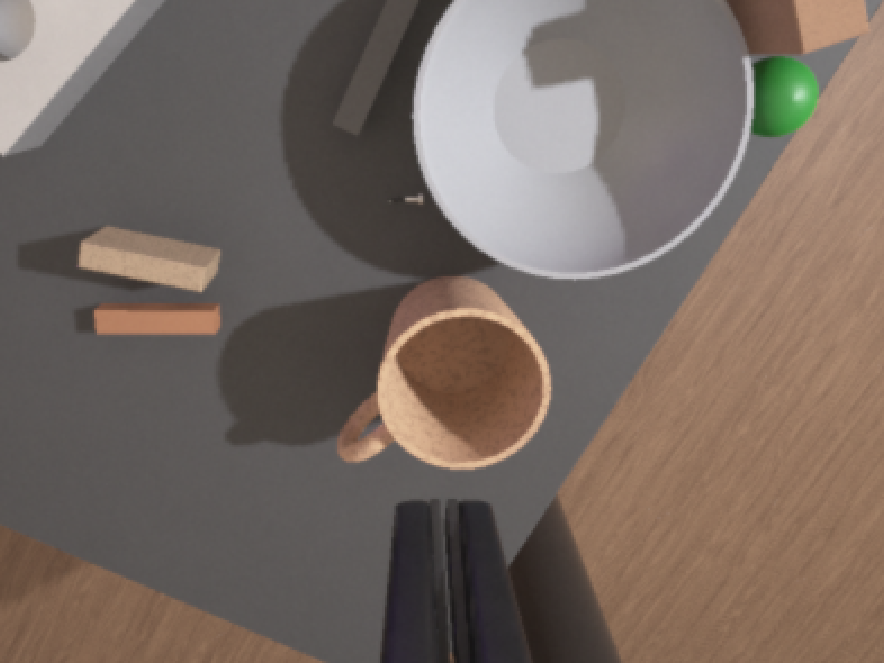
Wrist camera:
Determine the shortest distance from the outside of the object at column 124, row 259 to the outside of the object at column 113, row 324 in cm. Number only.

1.8

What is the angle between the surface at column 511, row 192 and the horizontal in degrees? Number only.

42

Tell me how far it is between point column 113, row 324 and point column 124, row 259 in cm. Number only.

5.3

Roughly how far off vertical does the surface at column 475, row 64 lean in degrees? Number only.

47

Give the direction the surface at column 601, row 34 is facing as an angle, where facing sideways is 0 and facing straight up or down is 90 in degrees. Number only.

52

